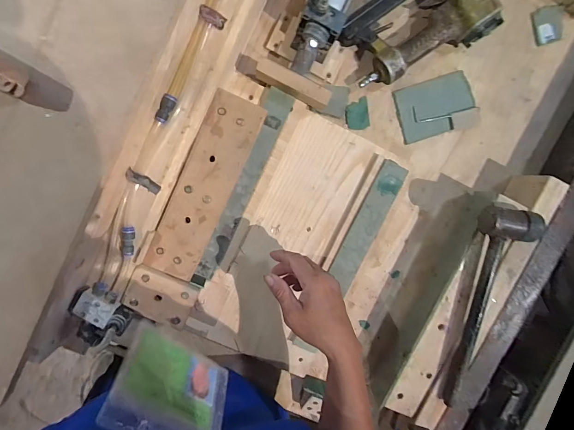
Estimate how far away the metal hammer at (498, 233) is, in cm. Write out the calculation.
Edge pixels: (541, 216), (443, 397)
True size parallel to the image plane ≈ 32.3 cm
Size in the image = √((541 - 443)² + (397 - 216)²) = 206 px
Focal length ≈ 330 px
Distance = focal length × true size / size in the image = 330 × 32.3 / 206 = 51.7 cm
